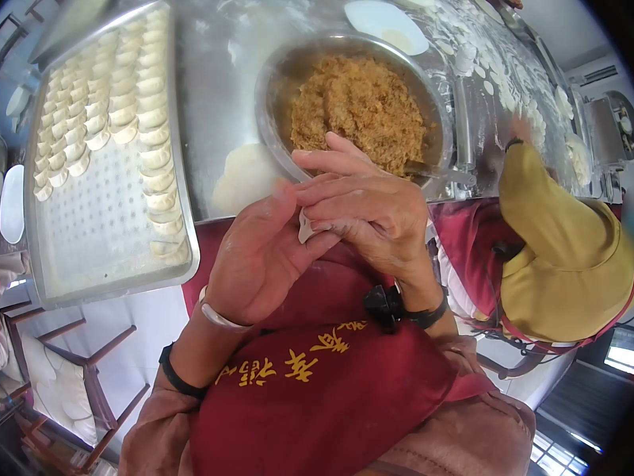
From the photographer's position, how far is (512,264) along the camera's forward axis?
380 millimetres

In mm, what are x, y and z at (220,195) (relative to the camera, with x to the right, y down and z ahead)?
(-136, -60, 325)

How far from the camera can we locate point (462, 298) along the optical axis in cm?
52.9

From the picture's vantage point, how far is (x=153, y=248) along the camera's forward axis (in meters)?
0.290

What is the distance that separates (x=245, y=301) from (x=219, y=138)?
0.858 feet

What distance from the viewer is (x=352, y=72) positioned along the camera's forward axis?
253 millimetres

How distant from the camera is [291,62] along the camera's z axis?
28.4 cm

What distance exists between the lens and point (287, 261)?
0.701 ft

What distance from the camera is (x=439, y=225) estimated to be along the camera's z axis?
1.795ft

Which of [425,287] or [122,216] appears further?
[122,216]

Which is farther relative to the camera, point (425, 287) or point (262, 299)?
point (425, 287)

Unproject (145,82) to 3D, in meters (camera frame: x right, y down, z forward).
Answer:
(-0.285, -0.267, 0.275)

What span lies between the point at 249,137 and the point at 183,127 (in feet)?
0.369

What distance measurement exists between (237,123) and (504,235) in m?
0.607

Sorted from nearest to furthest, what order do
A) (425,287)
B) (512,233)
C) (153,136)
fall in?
(425,287)
(153,136)
(512,233)

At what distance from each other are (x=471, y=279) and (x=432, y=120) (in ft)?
1.209

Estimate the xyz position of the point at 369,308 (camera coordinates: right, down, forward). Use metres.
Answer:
(0.066, 0.087, 0.292)

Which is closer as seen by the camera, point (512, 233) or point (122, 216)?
point (122, 216)

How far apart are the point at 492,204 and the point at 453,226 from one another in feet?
0.624

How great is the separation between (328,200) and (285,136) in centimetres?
19.3

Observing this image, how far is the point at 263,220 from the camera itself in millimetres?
160

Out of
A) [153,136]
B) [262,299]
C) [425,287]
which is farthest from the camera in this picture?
[153,136]

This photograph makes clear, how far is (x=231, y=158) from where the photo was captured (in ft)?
1.074
